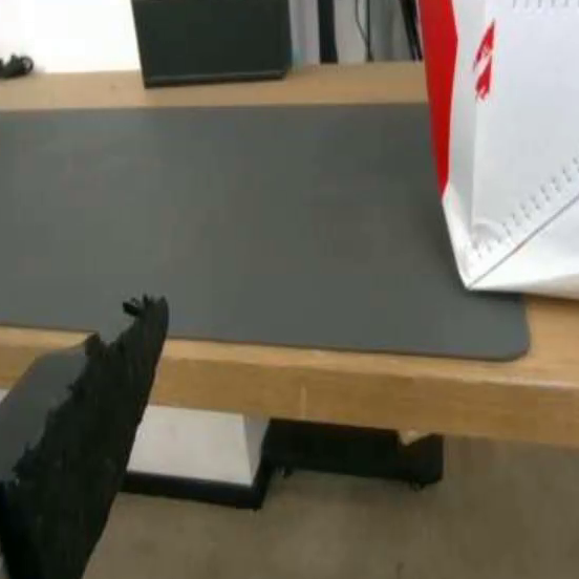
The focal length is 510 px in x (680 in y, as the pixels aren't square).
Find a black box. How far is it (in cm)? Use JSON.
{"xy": [201, 34], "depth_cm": 70.0}
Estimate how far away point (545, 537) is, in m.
1.246
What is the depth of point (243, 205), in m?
0.352
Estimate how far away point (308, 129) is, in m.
0.492
